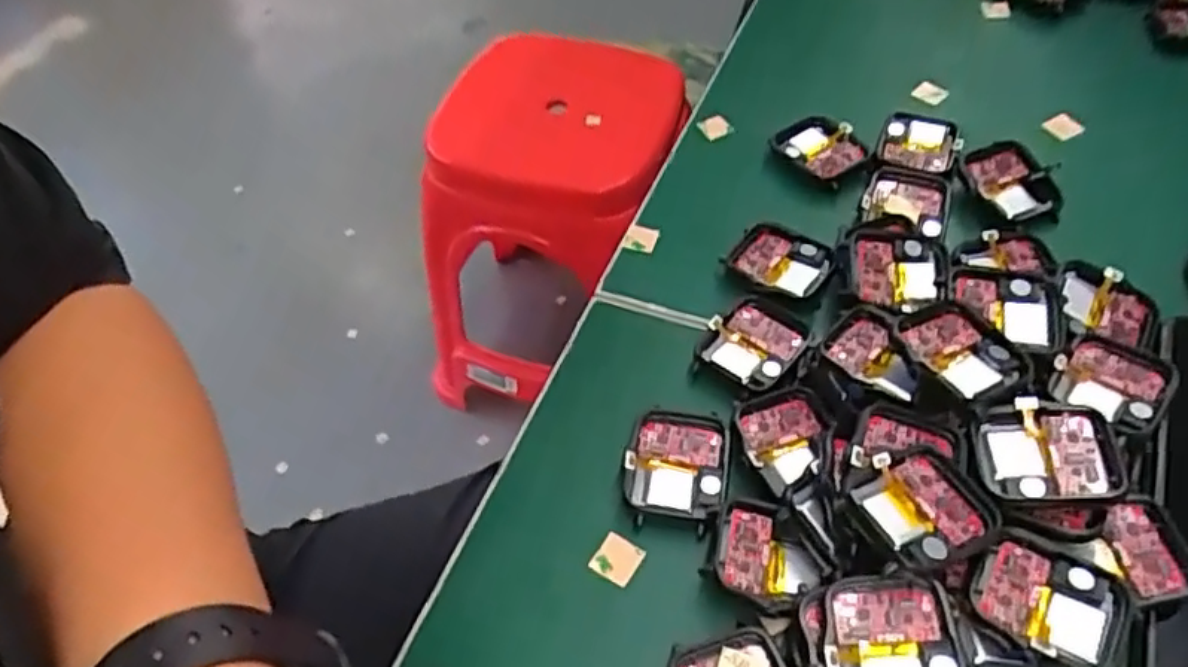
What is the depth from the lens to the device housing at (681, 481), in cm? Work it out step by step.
Edges: (698, 415), (698, 539)
Physical size across the line of sight ≈ 4.6 cm
Size in pixels = 539 - 415 = 124 px
Focal length ≈ 840 px
Depth = focal length × physical size / size in pixels = 840 × 4.6 / 124 = 31.2 cm
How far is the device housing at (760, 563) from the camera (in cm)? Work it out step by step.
Edges: (729, 501), (815, 588)
Physical size across the line of sight ≈ 4.1 cm
Size in pixels = √((815 - 729)² + (588 - 501)²) = 122 px
Depth = focal length × physical size / size in pixels = 840 × 4.1 / 122 = 28.2 cm
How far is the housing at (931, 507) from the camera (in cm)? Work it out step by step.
Edges: (874, 460), (966, 555)
Physical size across the line of sight ≈ 4.2 cm
Size in pixels = √((966 - 874)² + (555 - 460)²) = 132 px
Depth = focal length × physical size / size in pixels = 840 × 4.2 / 132 = 26.7 cm
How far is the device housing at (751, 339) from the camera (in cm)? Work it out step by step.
Edges: (707, 322), (799, 359)
Physical size across the line of sight ≈ 4.1 cm
Size in pixels = √((799 - 707)² + (359 - 322)²) = 99 px
Depth = focal length × physical size / size in pixels = 840 × 4.1 / 99 = 34.8 cm
